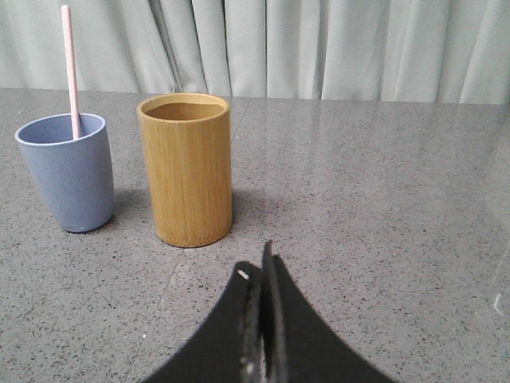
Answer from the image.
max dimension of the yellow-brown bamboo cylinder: 15 cm.
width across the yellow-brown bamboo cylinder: 8 cm.
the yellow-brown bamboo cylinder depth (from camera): 32 cm.
